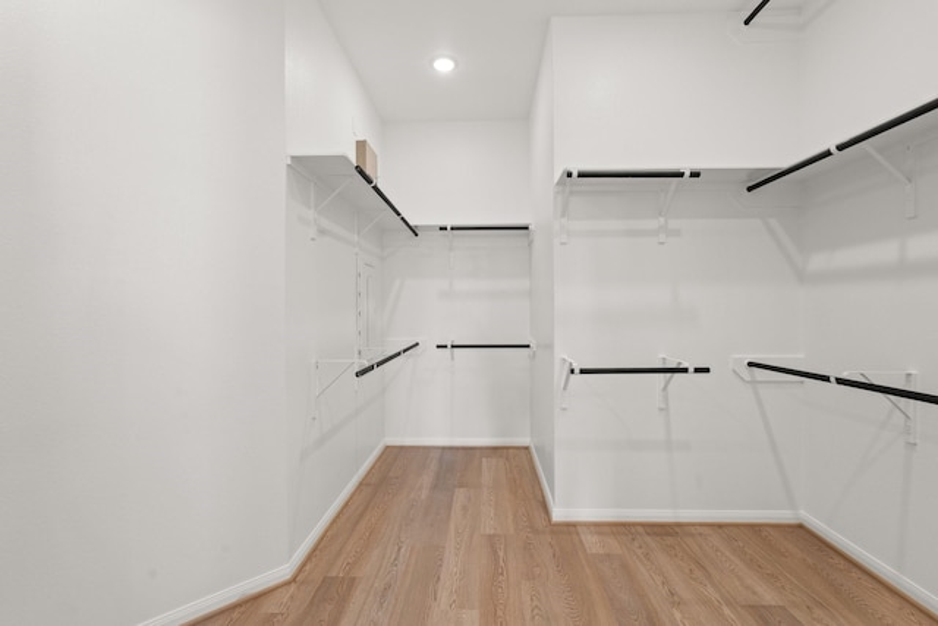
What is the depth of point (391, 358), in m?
2.305
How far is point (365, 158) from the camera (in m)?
2.580
